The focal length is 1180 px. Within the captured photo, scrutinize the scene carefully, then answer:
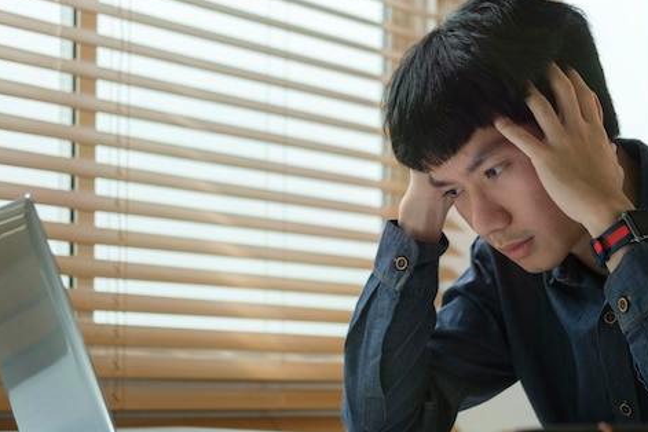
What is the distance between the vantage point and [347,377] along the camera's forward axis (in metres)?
1.47

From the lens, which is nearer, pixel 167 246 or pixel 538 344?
pixel 538 344

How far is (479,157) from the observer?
1.33m

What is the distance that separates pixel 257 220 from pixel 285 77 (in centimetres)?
28

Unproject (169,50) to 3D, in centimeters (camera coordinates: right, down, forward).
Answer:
(-25, -27, 194)

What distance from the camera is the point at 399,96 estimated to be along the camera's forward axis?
1.38m

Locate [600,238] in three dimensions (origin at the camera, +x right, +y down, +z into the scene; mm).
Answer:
(280, 23, 1190)

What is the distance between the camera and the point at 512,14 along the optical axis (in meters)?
1.39

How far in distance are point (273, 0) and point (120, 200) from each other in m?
0.54

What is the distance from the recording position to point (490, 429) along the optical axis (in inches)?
93.9

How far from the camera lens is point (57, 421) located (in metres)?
1.08

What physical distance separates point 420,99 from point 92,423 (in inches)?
21.8

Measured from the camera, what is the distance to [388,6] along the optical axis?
2.28 m

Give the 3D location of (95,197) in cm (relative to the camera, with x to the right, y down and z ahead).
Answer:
(-33, -3, 173)

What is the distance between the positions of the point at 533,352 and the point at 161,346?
1.96 feet

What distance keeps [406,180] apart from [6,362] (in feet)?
4.23

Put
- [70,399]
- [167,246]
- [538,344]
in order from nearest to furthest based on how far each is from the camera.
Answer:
[70,399]
[538,344]
[167,246]

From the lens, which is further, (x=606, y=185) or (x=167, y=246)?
(x=167, y=246)

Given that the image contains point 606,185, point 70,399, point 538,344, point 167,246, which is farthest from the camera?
point 167,246

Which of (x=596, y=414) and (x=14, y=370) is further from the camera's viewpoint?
(x=596, y=414)

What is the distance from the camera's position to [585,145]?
130 cm

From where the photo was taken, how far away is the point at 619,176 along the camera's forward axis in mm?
1274

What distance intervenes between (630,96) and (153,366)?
1.81 metres
